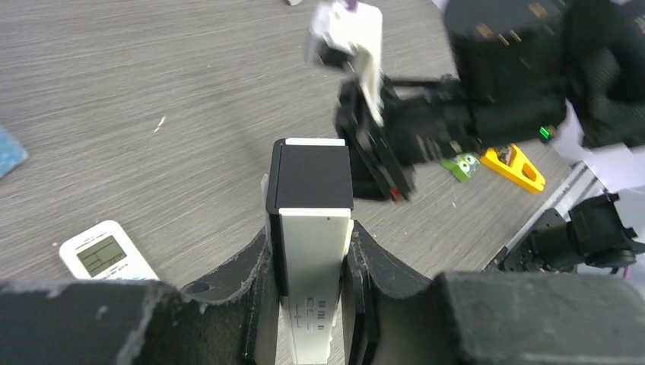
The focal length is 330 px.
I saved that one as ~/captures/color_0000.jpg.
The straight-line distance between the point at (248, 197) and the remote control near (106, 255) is 0.149 m.
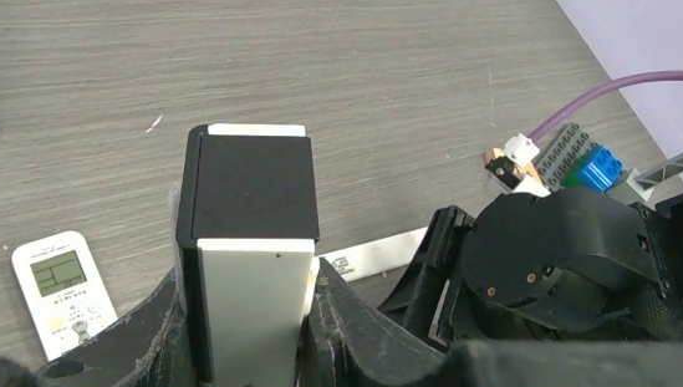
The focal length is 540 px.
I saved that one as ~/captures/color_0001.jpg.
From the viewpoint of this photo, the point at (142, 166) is 0.425 m away.
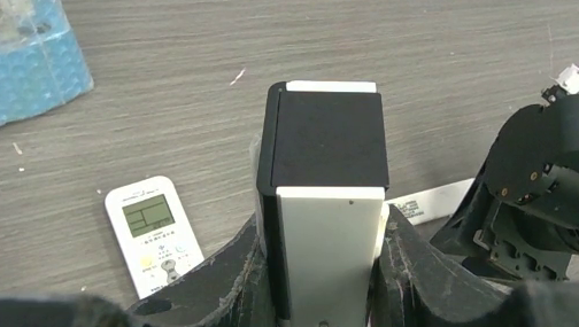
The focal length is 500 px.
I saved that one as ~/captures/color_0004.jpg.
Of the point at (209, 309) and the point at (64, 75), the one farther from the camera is the point at (64, 75).
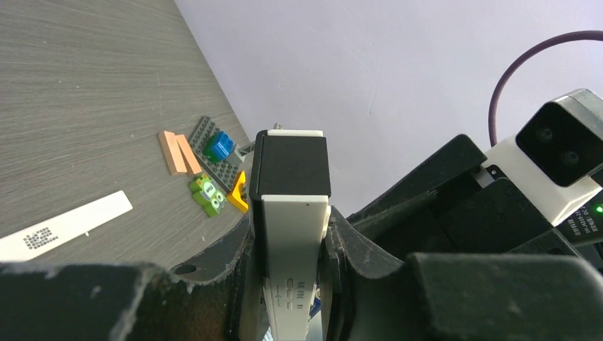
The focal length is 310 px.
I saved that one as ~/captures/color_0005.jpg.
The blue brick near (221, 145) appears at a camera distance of 0.593 m.
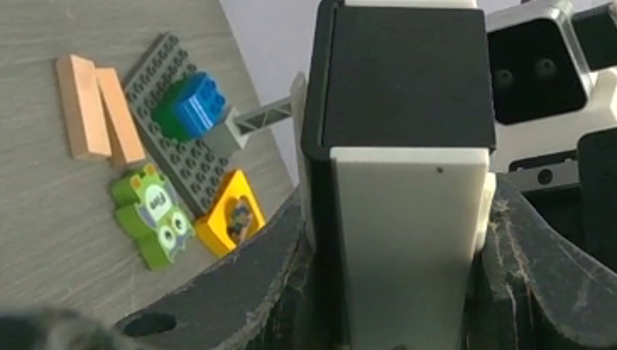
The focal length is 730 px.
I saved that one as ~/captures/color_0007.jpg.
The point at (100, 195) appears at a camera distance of 0.552 m.
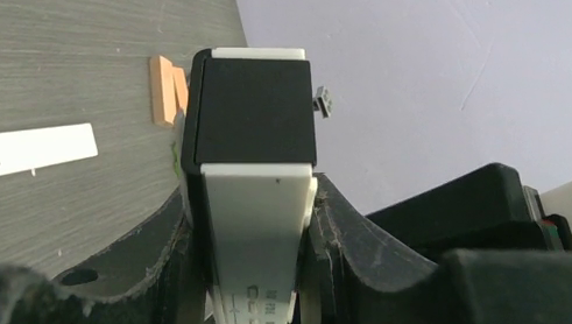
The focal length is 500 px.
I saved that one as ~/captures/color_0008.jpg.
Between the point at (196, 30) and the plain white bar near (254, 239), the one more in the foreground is the plain white bar near (254, 239).
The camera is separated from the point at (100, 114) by 0.441 m.
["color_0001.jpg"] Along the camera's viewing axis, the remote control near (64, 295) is 0.332 m out.
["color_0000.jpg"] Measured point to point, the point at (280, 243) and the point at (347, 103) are 0.175 m apart.
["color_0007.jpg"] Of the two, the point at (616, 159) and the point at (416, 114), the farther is the point at (616, 159).
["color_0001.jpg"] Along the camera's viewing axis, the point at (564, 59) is 0.800 m out.
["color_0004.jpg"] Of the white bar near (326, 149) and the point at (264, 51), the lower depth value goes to the white bar near (326, 149).
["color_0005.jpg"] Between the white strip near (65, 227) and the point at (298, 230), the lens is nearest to the point at (298, 230).
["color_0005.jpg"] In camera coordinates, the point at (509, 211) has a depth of 0.181 m.
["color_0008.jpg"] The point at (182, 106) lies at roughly 0.556 m from the camera.
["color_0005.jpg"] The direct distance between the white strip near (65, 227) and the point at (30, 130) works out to 0.116 m.
